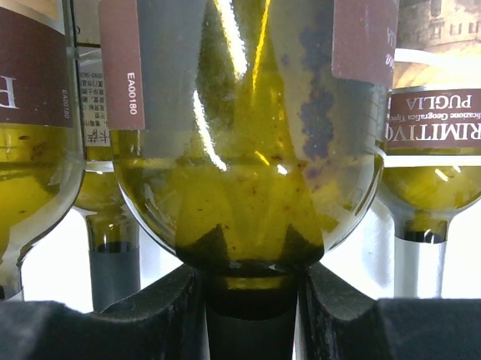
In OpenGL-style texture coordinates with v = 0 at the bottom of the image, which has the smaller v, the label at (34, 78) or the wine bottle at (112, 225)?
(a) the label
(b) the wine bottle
(b)
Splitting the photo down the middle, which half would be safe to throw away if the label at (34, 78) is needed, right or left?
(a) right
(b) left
(a)
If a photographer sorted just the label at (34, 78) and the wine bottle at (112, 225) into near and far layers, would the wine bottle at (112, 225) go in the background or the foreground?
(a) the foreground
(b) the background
(b)
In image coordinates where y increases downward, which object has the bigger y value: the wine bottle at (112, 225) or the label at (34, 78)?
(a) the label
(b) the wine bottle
(b)
